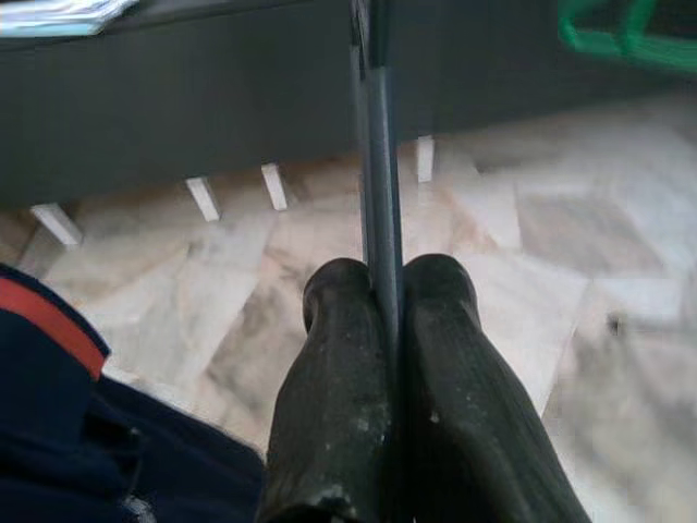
1. Tell me the distance from the viewpoint to pixel (456, 116). (Unit: inches)
36.0 in
2. What distance is pixel (550, 193) from the camera at in inches?
43.6 in
3. So which is further, pixel (51, 254) or pixel (422, 344)?
pixel (51, 254)
4. Distance between pixel (615, 320) and pixel (221, 381) please
(Unit: inches)
31.4 in
5. Looking at this photo, what's the depth of pixel (221, 381) in inches?
34.6 in
6. Pixel (537, 318) is how far from the camera in inches?
34.9 in
7. Estimate the distance between the camera and pixel (615, 320). (Unit: inches)
34.1 in
